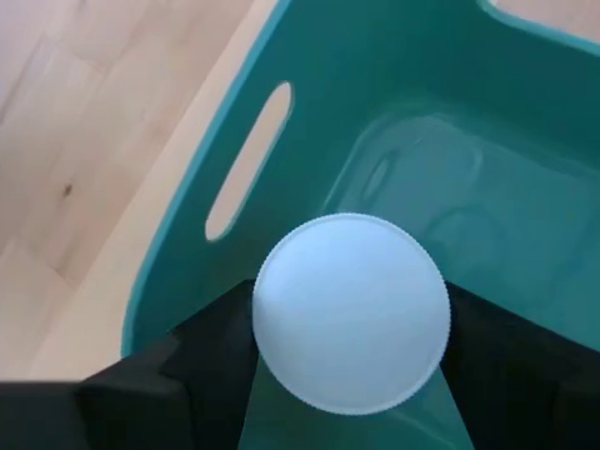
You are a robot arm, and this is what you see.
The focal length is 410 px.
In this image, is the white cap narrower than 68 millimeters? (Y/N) Y
